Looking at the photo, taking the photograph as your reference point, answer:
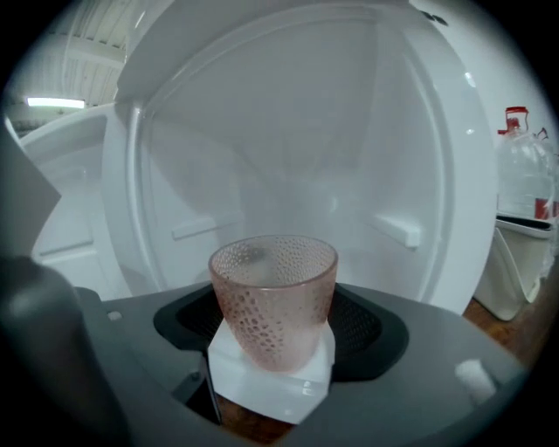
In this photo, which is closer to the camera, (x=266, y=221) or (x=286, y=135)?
(x=286, y=135)

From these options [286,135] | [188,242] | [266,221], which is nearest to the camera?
[188,242]

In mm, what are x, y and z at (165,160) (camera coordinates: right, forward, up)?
(-139, 126, 74)

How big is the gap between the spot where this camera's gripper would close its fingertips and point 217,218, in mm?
145

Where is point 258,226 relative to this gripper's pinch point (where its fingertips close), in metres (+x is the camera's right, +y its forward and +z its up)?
(-0.028, 0.152, 0.039)

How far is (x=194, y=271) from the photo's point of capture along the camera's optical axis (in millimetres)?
165

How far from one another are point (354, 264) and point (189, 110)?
1.121ft

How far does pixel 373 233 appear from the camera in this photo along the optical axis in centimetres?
18.6

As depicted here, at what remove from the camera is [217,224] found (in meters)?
0.206

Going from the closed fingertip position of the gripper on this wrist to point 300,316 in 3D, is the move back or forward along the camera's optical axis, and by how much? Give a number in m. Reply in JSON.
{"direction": "back", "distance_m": 0.052}

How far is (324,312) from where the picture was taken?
6.6 cm

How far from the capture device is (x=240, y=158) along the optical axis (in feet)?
0.785

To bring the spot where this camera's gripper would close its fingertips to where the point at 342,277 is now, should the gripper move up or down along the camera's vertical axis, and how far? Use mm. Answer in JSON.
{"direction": "down", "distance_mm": 54}

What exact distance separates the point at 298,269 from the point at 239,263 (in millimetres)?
45

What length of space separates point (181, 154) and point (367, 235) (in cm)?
30.6

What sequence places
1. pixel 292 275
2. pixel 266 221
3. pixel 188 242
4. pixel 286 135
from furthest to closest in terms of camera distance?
1. pixel 266 221
2. pixel 286 135
3. pixel 188 242
4. pixel 292 275

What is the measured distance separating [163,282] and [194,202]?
116 millimetres

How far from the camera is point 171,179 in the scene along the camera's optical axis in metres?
0.137

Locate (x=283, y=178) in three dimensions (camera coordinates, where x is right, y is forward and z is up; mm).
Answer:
(12, 225, 72)

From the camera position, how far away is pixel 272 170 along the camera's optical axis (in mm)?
228

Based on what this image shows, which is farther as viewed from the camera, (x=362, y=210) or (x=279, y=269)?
(x=362, y=210)

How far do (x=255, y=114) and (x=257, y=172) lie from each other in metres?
0.100

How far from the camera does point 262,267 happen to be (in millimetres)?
99

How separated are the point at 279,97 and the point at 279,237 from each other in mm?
190

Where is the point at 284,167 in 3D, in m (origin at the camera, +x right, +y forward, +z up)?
(0.014, 0.219, 0.092)

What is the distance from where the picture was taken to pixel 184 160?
5.92 inches
